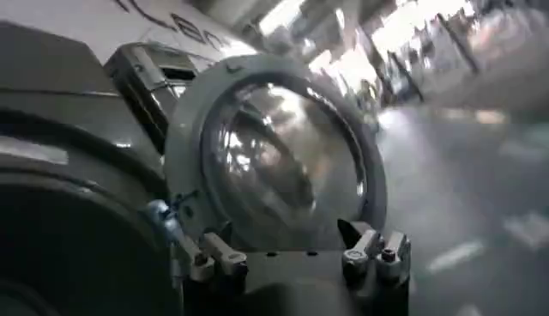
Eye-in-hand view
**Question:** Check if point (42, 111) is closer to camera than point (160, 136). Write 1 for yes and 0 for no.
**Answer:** 1

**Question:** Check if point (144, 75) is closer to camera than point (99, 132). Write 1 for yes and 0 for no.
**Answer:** 0

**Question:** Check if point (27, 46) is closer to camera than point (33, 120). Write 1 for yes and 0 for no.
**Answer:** 0

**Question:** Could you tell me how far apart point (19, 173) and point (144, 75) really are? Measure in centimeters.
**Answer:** 39.9

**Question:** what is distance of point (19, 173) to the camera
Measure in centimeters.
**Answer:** 35.5

